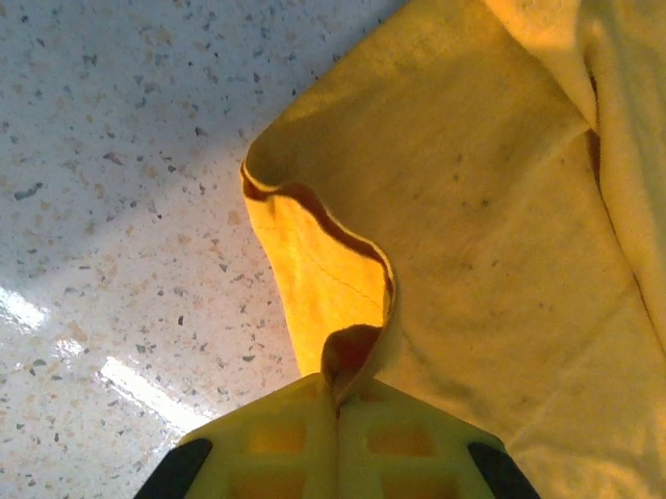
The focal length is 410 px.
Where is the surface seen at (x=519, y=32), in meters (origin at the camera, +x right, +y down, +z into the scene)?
(0.067, -0.078, 0.144)

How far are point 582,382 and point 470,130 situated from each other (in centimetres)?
15.3

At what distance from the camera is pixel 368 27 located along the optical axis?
0.428ft

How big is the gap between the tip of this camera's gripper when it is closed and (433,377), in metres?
0.095

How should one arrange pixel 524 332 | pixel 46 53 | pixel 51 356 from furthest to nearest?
1. pixel 524 332
2. pixel 51 356
3. pixel 46 53

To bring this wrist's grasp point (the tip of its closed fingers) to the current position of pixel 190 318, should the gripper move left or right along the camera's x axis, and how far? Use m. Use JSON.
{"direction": "left", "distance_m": 0.050}

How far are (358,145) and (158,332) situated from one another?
93 mm

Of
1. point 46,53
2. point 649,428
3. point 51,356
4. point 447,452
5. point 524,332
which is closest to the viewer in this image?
point 447,452

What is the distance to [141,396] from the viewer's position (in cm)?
13.9

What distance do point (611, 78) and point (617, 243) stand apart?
0.258 ft

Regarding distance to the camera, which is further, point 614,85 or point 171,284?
point 614,85

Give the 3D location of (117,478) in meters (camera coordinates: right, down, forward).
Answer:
(-0.078, 0.083, 0.145)

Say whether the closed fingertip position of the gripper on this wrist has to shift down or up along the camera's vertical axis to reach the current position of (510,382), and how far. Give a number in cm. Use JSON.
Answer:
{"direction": "down", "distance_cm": 2.9}

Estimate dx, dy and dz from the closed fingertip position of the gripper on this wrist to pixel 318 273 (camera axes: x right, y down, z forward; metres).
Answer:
(-0.006, -0.026, 0.042)

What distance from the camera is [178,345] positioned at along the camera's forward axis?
139 mm

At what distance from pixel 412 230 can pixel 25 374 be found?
13.8cm

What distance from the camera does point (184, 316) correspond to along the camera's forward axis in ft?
0.449

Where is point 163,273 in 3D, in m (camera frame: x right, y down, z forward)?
(-0.055, 0.008, 0.131)

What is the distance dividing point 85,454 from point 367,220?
128 mm

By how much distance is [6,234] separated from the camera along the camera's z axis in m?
0.114

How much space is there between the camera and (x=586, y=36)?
0.150 meters

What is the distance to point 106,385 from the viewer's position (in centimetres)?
13.5

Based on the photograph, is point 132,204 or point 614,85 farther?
point 614,85

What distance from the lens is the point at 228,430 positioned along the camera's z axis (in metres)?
0.065

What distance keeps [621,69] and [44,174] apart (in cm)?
20.8

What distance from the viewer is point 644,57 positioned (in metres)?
0.166

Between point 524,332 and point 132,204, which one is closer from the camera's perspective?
point 132,204
